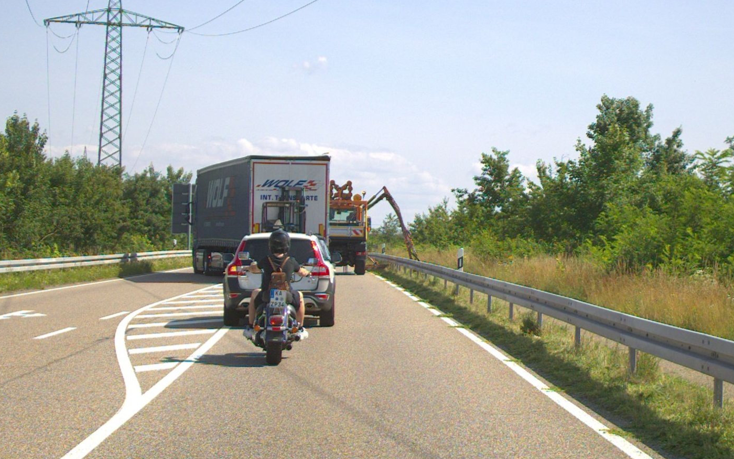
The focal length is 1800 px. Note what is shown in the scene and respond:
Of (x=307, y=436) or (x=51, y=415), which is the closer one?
(x=307, y=436)

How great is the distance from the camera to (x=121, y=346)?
23.6 meters

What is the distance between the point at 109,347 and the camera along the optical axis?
77.6 ft

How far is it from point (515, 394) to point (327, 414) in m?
2.76

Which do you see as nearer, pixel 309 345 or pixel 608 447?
pixel 608 447

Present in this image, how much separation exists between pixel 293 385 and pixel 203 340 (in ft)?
23.8

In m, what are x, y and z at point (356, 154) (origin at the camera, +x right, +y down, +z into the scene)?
(-0.33, -2.36, 56.91)

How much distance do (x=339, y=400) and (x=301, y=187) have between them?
4046 cm

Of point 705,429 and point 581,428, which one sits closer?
point 705,429

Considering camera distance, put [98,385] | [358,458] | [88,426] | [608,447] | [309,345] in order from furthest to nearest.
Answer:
[309,345] → [98,385] → [88,426] → [608,447] → [358,458]

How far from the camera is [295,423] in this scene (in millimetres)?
14299

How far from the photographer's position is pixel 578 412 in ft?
50.9

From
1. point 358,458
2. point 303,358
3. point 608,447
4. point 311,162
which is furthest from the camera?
point 311,162

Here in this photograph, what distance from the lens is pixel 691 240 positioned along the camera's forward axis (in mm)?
42676

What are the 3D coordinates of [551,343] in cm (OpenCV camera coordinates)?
(240, 148, 2328)

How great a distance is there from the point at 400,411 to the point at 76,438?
10.9ft

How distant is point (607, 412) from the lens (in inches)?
610

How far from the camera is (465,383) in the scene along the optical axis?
60.6 ft

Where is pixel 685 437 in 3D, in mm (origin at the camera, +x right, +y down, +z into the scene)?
(2305, 1496, 12945)

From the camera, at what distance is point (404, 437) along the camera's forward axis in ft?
44.1

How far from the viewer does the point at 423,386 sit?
708 inches

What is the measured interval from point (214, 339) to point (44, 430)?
1140 cm

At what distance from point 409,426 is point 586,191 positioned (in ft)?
198
